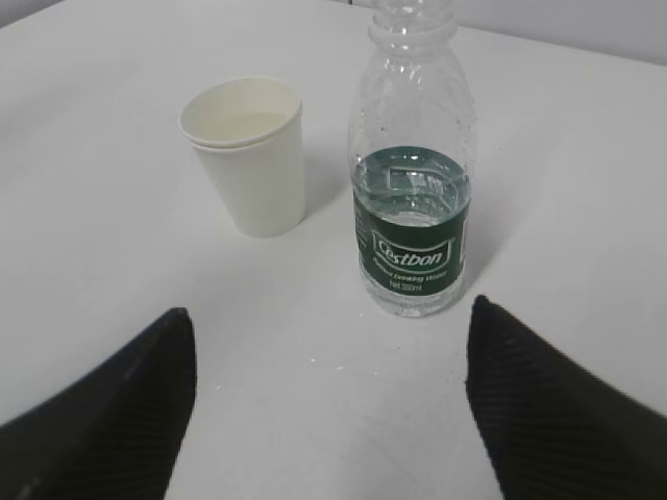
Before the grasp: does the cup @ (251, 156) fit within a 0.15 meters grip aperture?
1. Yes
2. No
1
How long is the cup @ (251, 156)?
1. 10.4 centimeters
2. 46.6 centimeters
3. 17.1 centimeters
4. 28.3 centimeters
1
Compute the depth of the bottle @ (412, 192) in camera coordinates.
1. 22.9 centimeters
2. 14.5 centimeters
1
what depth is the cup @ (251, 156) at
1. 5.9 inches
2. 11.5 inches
2
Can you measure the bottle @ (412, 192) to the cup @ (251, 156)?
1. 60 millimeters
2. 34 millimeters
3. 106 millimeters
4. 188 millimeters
3
